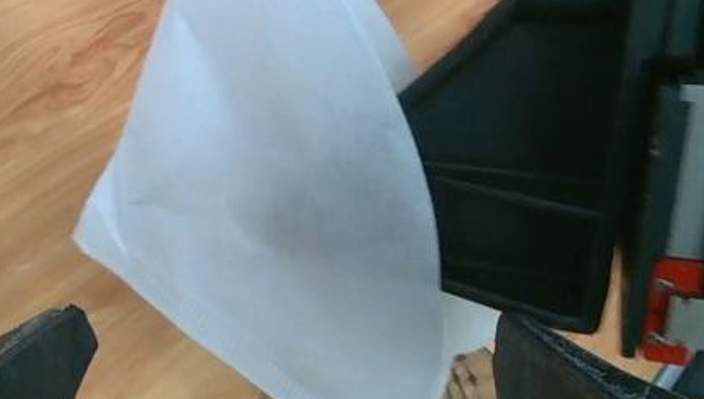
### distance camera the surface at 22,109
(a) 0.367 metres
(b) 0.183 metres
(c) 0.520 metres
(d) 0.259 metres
a

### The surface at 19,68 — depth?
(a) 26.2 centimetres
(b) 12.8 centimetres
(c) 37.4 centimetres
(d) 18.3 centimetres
c

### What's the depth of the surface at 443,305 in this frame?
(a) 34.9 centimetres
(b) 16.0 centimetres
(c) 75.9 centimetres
b

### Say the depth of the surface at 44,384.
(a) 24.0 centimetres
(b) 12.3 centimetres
b

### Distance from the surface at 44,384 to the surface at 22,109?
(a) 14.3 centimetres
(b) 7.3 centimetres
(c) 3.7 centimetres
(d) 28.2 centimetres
d

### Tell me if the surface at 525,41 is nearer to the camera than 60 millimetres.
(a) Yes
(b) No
b

